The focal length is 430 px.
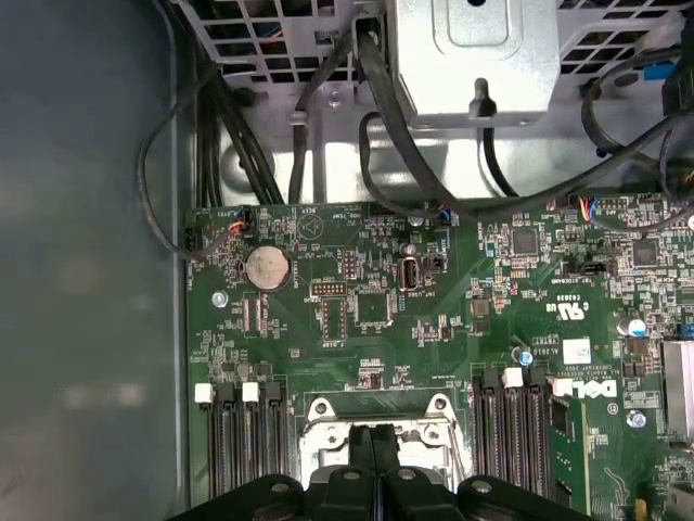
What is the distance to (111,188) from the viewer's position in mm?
151

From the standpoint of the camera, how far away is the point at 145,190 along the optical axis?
0.549 ft

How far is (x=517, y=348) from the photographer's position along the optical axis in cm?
20.6

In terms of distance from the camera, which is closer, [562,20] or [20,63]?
[20,63]

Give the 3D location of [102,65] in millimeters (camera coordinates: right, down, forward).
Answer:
(-85, -70, 148)

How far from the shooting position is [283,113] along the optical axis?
0.755 ft

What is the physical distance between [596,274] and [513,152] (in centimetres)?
7.4

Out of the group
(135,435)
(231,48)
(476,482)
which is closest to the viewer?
(476,482)

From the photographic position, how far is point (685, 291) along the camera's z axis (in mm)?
207

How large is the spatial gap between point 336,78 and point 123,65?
0.099 m

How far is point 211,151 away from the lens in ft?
0.737

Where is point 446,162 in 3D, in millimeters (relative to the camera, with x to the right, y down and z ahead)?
(53, -54, 224)

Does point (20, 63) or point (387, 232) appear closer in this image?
point (20, 63)

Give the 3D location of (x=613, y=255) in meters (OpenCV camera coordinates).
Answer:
(0.131, -0.005, 0.208)

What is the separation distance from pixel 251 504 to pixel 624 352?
0.628ft

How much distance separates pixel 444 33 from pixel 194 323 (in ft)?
0.531

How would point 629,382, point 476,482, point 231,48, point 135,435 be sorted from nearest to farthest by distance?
point 476,482, point 135,435, point 231,48, point 629,382

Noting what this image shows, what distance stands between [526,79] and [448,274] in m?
0.100

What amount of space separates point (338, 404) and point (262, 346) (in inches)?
1.79

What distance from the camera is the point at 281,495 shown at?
10.1cm

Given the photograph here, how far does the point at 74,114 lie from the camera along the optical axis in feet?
0.432

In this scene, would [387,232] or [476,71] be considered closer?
[476,71]

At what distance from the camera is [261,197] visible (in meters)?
0.219
